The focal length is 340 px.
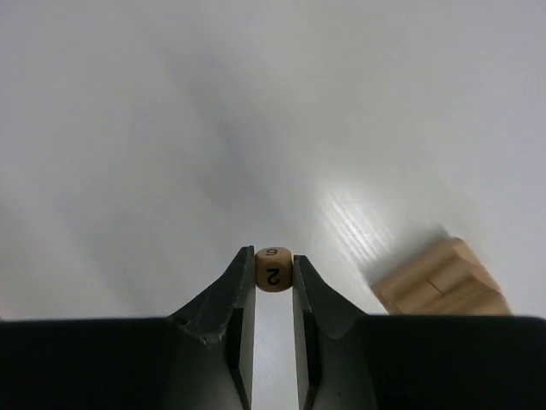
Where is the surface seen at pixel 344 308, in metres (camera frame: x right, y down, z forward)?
(0.017, 0.026, 0.083)

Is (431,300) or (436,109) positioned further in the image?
(436,109)

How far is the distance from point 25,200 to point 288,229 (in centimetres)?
23.7

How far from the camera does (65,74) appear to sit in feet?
0.955

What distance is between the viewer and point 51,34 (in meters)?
0.289

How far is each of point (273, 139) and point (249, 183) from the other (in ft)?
0.136

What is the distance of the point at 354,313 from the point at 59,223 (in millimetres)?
307

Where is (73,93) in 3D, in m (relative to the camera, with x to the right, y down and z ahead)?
(-0.171, -0.096, 0.292)

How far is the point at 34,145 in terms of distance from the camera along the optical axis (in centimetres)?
29.9

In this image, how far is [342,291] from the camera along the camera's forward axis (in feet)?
0.942

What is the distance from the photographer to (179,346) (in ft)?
0.126

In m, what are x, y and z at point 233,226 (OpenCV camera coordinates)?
(-0.033, 0.018, 0.290)

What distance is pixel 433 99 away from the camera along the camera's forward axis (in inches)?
10.52

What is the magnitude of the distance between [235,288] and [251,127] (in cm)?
20.4

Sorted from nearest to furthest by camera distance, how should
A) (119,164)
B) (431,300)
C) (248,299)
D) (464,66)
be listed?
(248,299)
(431,300)
(464,66)
(119,164)

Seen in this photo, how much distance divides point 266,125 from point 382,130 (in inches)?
3.72

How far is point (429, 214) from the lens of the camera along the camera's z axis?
275mm

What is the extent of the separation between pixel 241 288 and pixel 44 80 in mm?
300

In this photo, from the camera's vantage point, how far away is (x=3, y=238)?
0.310m

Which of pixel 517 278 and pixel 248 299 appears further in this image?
pixel 517 278

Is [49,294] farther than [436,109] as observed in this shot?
Yes

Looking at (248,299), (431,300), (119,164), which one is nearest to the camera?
(248,299)

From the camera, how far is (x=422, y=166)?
272 millimetres
